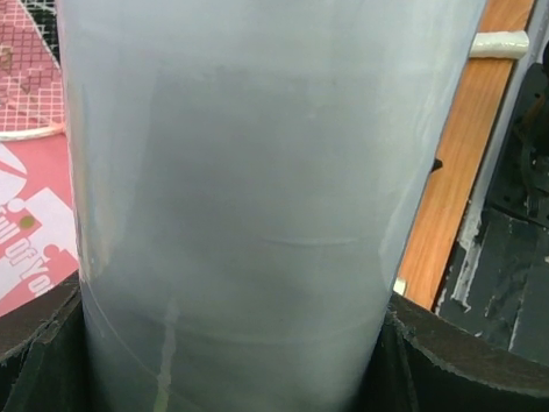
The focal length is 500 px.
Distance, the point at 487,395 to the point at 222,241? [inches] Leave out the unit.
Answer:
1.4
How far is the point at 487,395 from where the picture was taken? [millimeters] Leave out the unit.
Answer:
61
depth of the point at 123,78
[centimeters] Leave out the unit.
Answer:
5.9
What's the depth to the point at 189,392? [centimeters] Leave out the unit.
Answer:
8.2
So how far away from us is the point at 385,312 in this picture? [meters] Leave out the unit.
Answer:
0.097
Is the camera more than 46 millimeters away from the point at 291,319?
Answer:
yes
